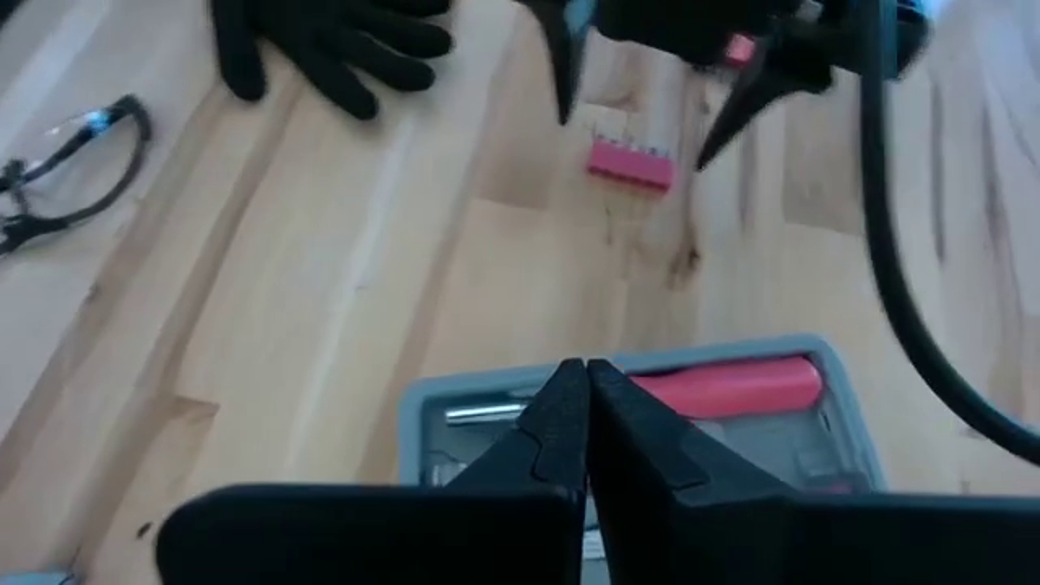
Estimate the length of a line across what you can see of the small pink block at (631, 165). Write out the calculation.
True size ≈ 4.9 cm
Edges: (589, 154), (671, 176)
Apparent size = √((671 - 589)² + (176 - 154)²) = 85 px
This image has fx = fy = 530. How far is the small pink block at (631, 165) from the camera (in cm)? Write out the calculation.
Distance = focal length · true size / apparent size = 530 · 4.9 / 85 = 30.6 cm
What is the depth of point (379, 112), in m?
0.316
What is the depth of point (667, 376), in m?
0.243
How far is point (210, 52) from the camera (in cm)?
32.9
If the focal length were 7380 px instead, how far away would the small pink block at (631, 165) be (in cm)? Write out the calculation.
Distance = focal length · true size / apparent size = 7380 · 4.9 / 85 = 425.4 cm
